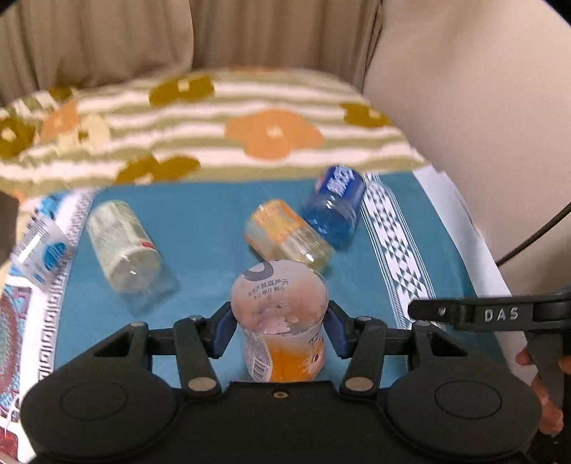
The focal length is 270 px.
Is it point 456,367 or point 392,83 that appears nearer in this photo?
point 456,367

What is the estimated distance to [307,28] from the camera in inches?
39.40

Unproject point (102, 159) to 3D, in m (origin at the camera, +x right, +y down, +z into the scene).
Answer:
(-0.544, -0.266, 0.647)

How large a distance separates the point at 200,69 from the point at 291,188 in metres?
1.169

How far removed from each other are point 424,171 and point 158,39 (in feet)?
4.031

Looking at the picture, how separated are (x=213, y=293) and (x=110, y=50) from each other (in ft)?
4.514

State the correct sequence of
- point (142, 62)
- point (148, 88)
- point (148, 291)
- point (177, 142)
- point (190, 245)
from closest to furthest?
point (148, 291)
point (190, 245)
point (177, 142)
point (148, 88)
point (142, 62)

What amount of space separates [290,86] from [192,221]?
2.920 feet

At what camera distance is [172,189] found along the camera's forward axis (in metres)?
0.347

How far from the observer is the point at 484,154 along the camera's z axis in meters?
0.632

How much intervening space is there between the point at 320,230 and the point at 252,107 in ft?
2.315

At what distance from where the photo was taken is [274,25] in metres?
0.970

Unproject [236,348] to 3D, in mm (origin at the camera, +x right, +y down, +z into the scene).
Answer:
(-44, 99, 242)

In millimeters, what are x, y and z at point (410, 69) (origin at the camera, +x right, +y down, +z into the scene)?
(552, -756, 844)

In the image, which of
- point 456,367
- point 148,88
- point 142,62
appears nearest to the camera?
point 456,367

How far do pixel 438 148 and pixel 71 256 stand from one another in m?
1.111

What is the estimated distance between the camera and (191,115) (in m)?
0.771

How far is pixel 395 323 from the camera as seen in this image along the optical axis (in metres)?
0.274

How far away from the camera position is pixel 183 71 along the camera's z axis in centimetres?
93.5

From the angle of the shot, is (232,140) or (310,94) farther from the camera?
(310,94)

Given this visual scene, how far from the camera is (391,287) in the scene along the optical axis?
30.0 cm

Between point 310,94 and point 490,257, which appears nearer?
point 490,257

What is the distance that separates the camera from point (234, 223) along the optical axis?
32.5 cm
